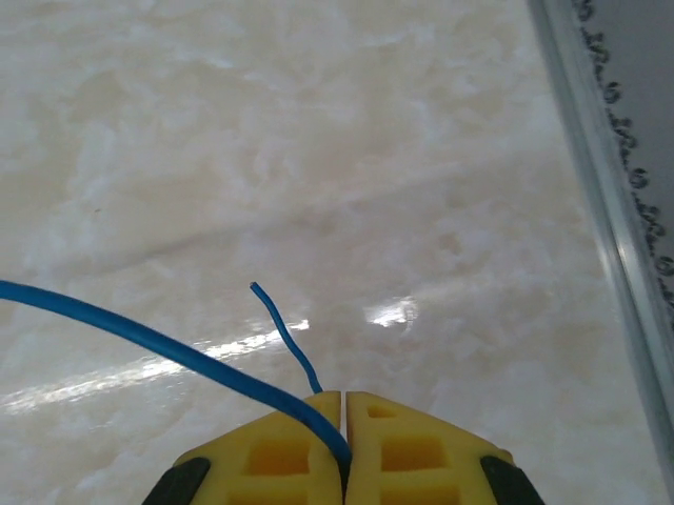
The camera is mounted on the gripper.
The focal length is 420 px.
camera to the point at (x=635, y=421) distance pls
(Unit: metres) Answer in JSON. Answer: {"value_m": 0.222}
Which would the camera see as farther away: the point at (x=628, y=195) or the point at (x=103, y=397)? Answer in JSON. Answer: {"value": "point at (x=628, y=195)"}
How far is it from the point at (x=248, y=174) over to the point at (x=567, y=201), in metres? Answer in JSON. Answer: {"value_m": 0.179}
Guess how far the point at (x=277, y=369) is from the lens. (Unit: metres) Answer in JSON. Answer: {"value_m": 0.222}
